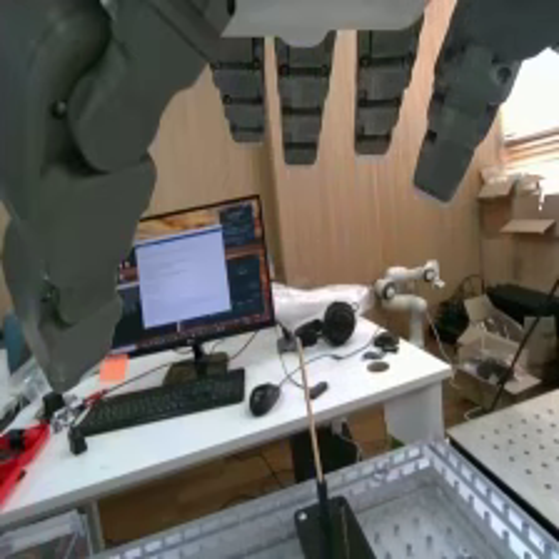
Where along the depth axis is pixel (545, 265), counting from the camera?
8.1 ft
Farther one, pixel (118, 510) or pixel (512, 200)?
Pixel (512, 200)
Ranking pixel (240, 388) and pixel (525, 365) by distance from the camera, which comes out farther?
Pixel (525, 365)
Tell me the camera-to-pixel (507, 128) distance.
10.0 ft
